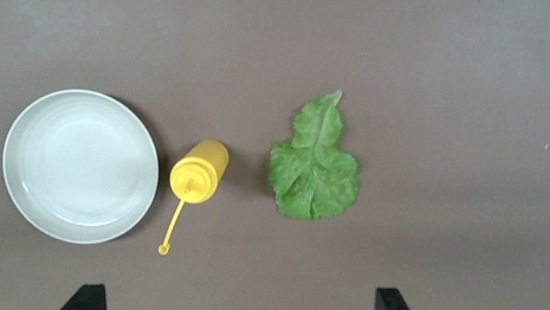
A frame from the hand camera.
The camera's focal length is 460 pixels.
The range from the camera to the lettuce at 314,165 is 22.8 in.
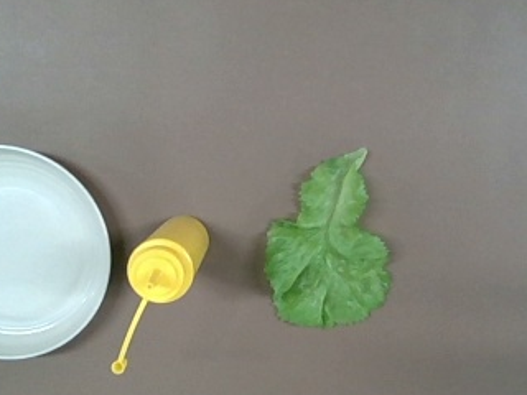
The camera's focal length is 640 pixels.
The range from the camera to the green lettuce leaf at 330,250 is 22.8 in.
